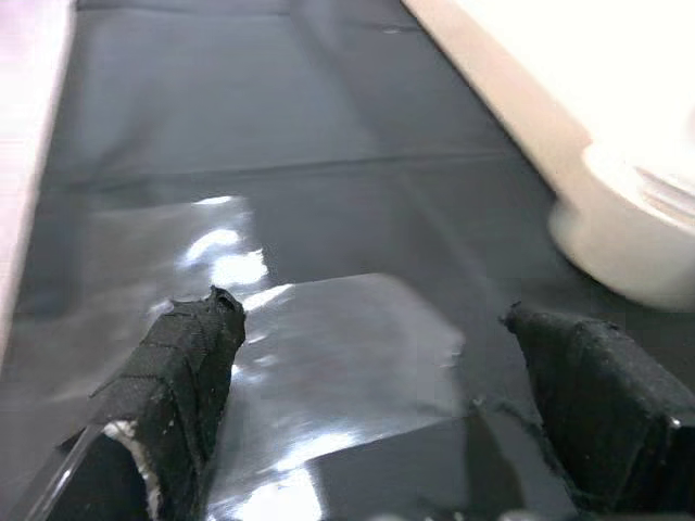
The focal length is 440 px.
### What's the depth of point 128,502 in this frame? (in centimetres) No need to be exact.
About 6 cm.

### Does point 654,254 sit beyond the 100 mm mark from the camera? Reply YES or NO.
YES.

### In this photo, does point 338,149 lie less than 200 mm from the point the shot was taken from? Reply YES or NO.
NO.

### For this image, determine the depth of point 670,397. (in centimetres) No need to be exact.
About 6 cm.

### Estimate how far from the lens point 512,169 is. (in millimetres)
About 260 mm.

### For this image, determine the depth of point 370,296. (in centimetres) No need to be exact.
About 18 cm.

